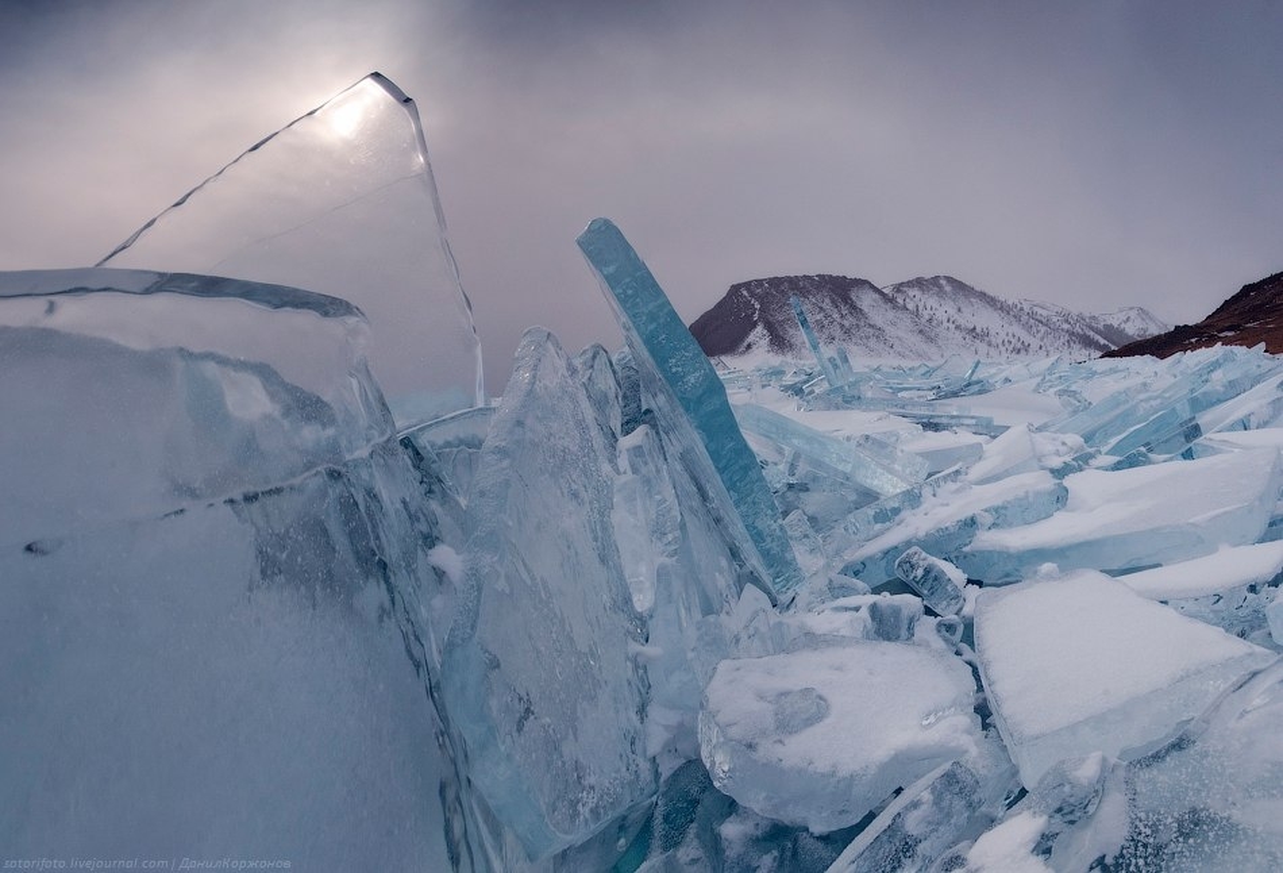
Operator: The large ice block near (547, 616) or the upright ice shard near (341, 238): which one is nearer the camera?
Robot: The large ice block
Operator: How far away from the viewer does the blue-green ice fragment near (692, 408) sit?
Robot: About 6.3 ft
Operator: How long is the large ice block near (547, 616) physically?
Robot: About 2.8 ft
